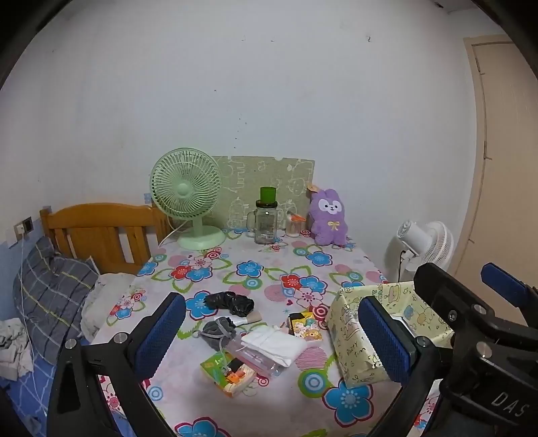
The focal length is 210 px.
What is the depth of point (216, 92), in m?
0.600
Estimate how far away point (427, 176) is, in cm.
78.6
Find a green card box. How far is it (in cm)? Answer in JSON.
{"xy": [227, 371], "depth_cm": 25.4}
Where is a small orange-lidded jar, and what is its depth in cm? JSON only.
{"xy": [295, 226], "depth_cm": 75.2}
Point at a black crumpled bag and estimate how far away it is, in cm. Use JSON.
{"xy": [229, 303], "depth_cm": 38.4}
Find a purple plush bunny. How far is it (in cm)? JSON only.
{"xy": [328, 217], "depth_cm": 70.3}
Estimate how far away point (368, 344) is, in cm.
22.4
